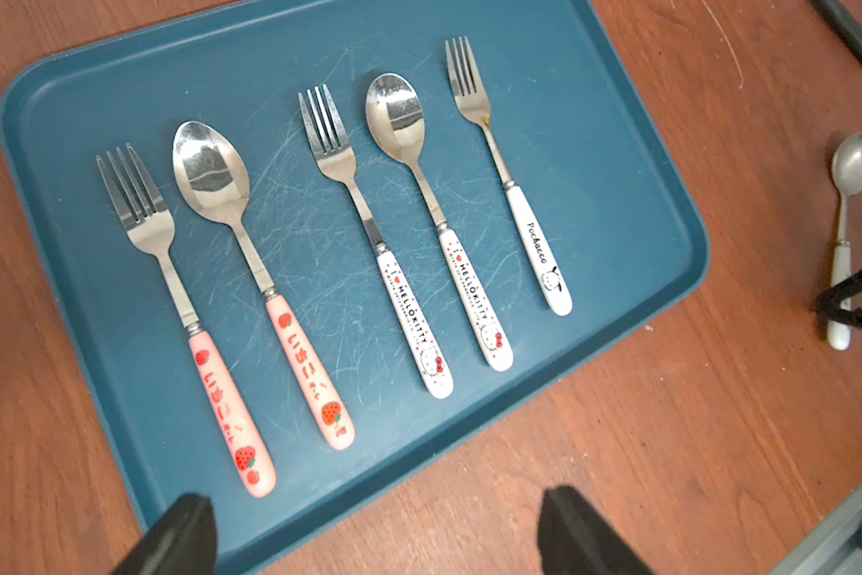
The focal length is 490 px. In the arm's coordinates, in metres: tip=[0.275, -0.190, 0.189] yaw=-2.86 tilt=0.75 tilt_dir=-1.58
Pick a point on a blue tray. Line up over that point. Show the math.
Blue tray: pixel (602, 156)
Going straight down, the gripper lands at: (298, 406)
Error right in the picture ≈ 0.207 m
Error up in the picture ≈ 0.151 m
Picture right, in the arm's axes = (cos(yaw), sin(yaw)) = (cos(-2.86), sin(-2.86)) = (-0.961, -0.278)
Picture up, in the arm's axes = (-sin(yaw), cos(yaw)) = (0.278, -0.961)
Move = error right × picture right + error up × picture up = 0.207 × (-0.961, -0.278) + 0.151 × (0.278, -0.961) = (-0.157, -0.203) m
Target = tip + move = (0.275, -0.190) + (-0.157, -0.203) = (0.118, -0.393) m
Distance to move = √((-0.157)² + (-0.203)²) = 0.257 m
Already lined up (within 0.02 m)? 0.257 ≥ 0.02, so no
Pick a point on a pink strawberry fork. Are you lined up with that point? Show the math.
Pink strawberry fork: pixel (227, 407)
Going straight down, the gripper lands at: (298, 406)
Error right in the picture ≈ -0.036 m
Error up in the picture ≈ 0.002 m
Picture right, in the arm's axes = (cos(yaw), sin(yaw)) = (cos(-2.86), sin(-2.86)) = (-0.961, -0.278)
Picture up, in the arm's axes = (-sin(yaw), cos(yaw)) = (0.278, -0.961)
Move = error right × picture right + error up × picture up = -0.036 × (-0.961, -0.278) + 0.002 × (0.278, -0.961) = (0.035, 0.008) m
Target = tip + move = (0.275, -0.190) + (0.035, 0.008) = (0.310, -0.182) m
Distance to move = √(0.035² + 0.008²) = 0.036 m
Lined up (within 0.02 m)? 0.036 ≥ 0.02, so no
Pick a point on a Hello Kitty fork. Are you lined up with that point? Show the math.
Hello Kitty fork: pixel (375, 247)
Going straight down, the gripper lands at: (298, 406)
Error right in the picture ≈ 0.040 m
Error up in the picture ≈ 0.082 m
Picture right, in the arm's axes = (cos(yaw), sin(yaw)) = (cos(-2.86), sin(-2.86)) = (-0.961, -0.278)
Picture up, in the arm's axes = (-sin(yaw), cos(yaw)) = (0.278, -0.961)
Move = error right × picture right + error up × picture up = 0.040 × (-0.961, -0.278) + 0.082 × (0.278, -0.961) = (-0.016, -0.090) m
Target = tip + move = (0.275, -0.190) + (-0.016, -0.090) = (0.259, -0.280) m
Distance to move = √((-0.016)² + (-0.090)²) = 0.091 m
Lined up (within 0.02 m)? 0.091 ≥ 0.02, so no
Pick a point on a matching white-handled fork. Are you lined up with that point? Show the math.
Matching white-handled fork: pixel (505, 177)
Going straight down, the gripper lands at: (298, 406)
Error right in the picture ≈ 0.128 m
Error up in the picture ≈ 0.129 m
Picture right, in the arm's axes = (cos(yaw), sin(yaw)) = (cos(-2.86), sin(-2.86)) = (-0.961, -0.278)
Picture up, in the arm's axes = (-sin(yaw), cos(yaw)) = (0.278, -0.961)
Move = error right × picture right + error up × picture up = 0.128 × (-0.961, -0.278) + 0.129 × (0.278, -0.961) = (-0.087, -0.160) m
Target = tip + move = (0.275, -0.190) + (-0.087, -0.160) = (0.188, -0.350) m
Distance to move = √((-0.087)² + (-0.160)²) = 0.182 m
Lined up (within 0.02 m)? 0.182 ≥ 0.02, so no
